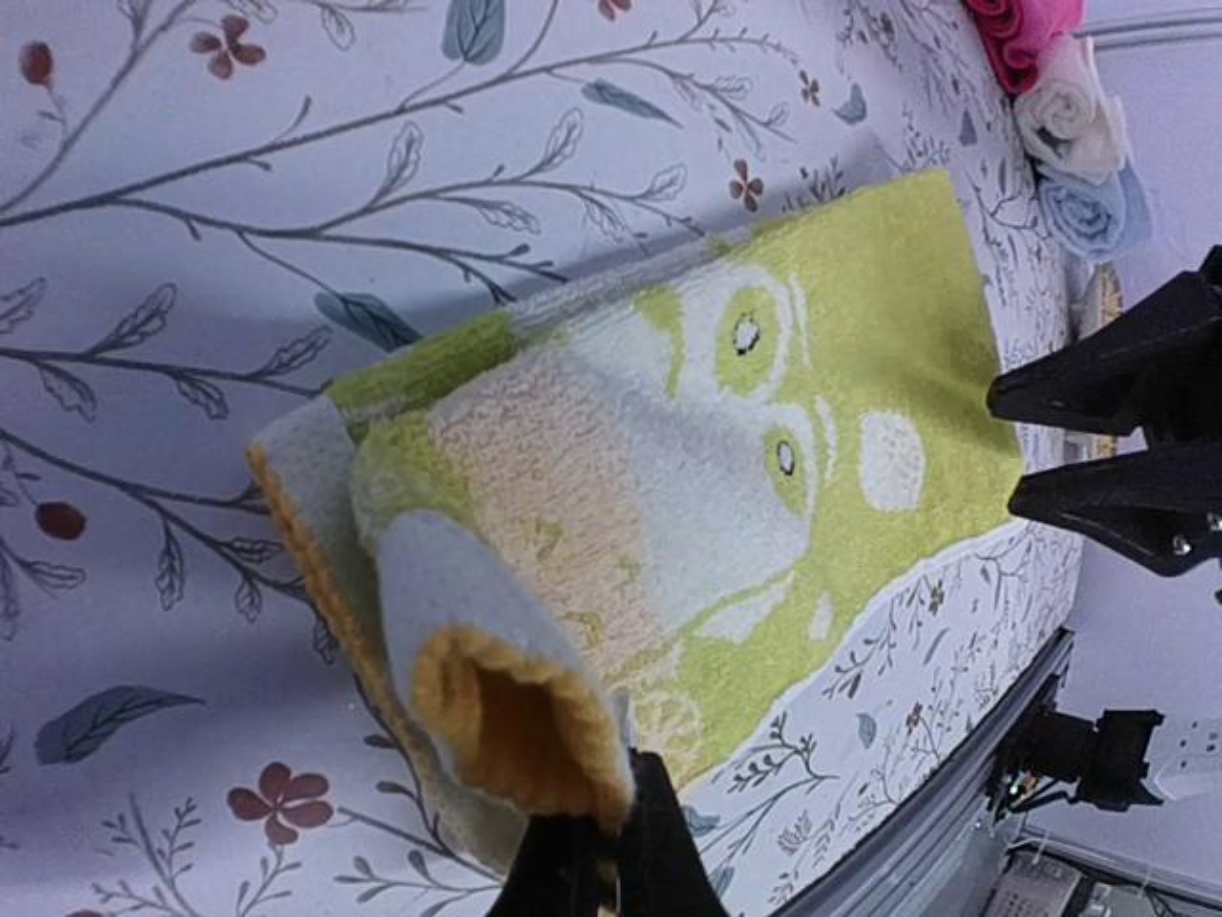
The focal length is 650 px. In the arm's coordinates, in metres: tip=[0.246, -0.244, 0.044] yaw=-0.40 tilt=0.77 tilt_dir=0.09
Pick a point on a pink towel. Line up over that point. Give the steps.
Pink towel: pixel (1032, 27)
Going straight down, the gripper lands at: (479, 690)
Offset right in the image ≈ 0.325 m
Offset up in the image ≈ 0.276 m
Image right, in the arm's axes = (cos(yaw), sin(yaw)) = (cos(-0.40), sin(-0.40)) = (0.921, -0.389)
Image up, in the arm's axes = (-sin(yaw), cos(yaw)) = (0.389, 0.921)
Move = offset right × image right + offset up × image up = 0.325 × (0.921, -0.389) + 0.276 × (0.389, 0.921) = (0.407, 0.128) m
Goal = tip + move = (0.246, -0.244) + (0.407, 0.128) = (0.653, -0.116) m
Distance to move = √(0.407² + 0.128²) = 0.427 m
Lined up before moving (within 0.02 m)? 0.427 ≥ 0.02, so no
